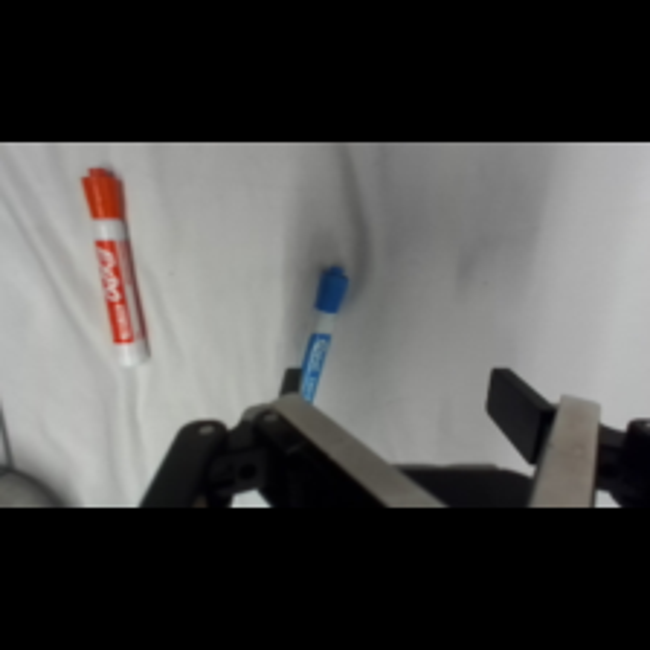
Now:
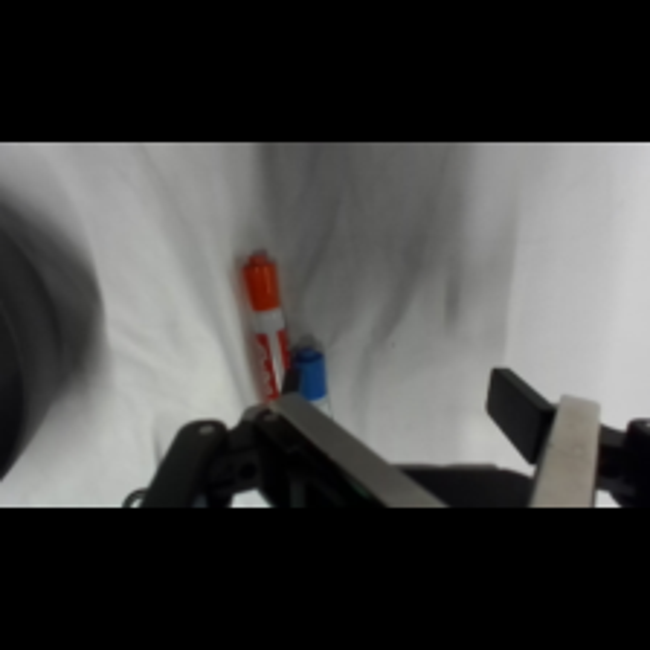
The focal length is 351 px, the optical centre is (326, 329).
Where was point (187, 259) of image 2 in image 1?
out of view
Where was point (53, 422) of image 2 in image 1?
out of view
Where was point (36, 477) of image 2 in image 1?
out of view
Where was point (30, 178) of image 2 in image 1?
out of view
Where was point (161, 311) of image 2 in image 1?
out of view
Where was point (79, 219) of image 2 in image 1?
out of view
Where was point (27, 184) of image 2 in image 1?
out of view
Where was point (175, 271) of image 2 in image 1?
out of view
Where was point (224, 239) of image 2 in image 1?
out of view
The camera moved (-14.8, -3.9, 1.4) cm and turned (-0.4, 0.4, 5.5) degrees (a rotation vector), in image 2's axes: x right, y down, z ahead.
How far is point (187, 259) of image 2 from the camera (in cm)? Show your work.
Match in image 1: out of view, so can't triangulate
Estimated depth ≈ 18.6 cm
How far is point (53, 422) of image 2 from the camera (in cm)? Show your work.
Match in image 1: out of view, so can't triangulate
Estimated depth ≈ 20.4 cm
